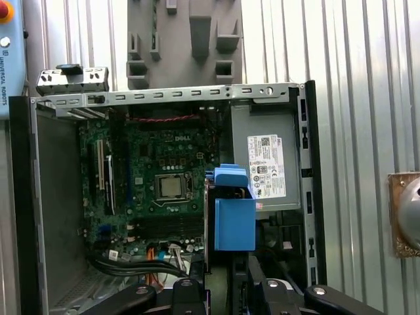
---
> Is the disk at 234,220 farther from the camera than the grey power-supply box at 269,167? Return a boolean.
False
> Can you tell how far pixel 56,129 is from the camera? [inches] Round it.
15
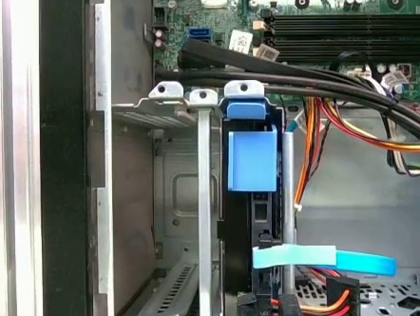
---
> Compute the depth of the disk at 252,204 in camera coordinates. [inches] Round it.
7
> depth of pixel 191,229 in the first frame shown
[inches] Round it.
18
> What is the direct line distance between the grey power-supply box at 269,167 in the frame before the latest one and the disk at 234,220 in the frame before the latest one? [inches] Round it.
8
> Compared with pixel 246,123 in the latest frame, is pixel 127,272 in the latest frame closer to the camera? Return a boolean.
False
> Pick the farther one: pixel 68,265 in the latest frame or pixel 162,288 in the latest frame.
pixel 162,288 in the latest frame
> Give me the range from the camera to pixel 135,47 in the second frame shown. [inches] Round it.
10
